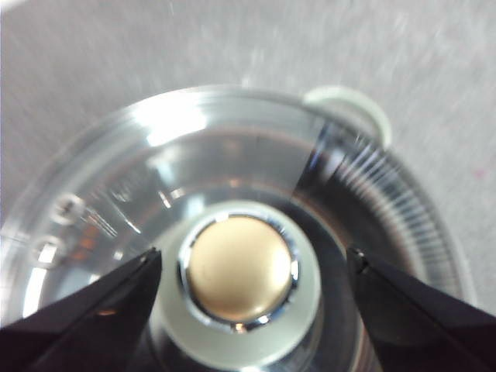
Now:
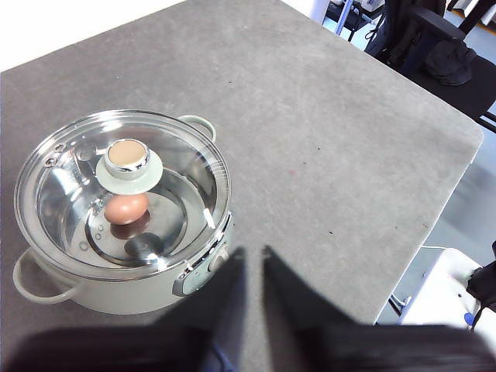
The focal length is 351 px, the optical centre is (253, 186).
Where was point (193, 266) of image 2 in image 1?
out of view
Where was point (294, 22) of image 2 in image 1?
out of view
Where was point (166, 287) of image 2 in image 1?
out of view
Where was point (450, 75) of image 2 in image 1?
out of view
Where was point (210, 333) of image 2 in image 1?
on the gripper
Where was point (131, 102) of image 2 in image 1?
[195, 52]
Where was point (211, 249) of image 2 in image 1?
out of view
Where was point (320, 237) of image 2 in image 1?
out of view
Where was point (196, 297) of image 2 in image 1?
on the gripper
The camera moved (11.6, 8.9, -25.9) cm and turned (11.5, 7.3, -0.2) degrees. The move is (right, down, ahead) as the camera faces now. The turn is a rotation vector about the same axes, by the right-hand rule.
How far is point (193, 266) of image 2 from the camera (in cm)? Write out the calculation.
In image 1: out of view, so can't triangulate
Depth by eye ~ 39.5 cm
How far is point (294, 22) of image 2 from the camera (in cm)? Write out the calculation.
In image 1: out of view, so can't triangulate
Depth by eye ~ 95.8 cm
